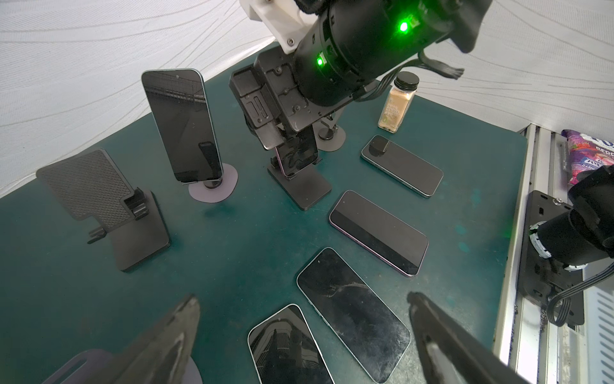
Compare the spot at pixel (x=258, y=112) with the spot at pixel (x=289, y=180): which one is closer to the camera?
A) the spot at pixel (x=258, y=112)
B) the spot at pixel (x=289, y=180)
A
Which is closer: the spot at pixel (x=329, y=291), the spot at pixel (x=152, y=362)?
A) the spot at pixel (x=329, y=291)
B) the spot at pixel (x=152, y=362)
B
The spot at pixel (x=381, y=233) vs the spot at pixel (x=379, y=36): how much deeper into the scene is the first?
A) 18 in
B) 6 in
C) 13 in
D) 9 in
D
Depth estimate for the spot at pixel (x=132, y=315), please.
A) 11 in
B) 60 in
C) 34 in
D) 19 in
A
Give an estimate of the distance between the spot at pixel (x=289, y=180) and the spot at pixel (x=258, y=112).
A) 34 in
B) 70 in
C) 17 in
D) 8 in
D
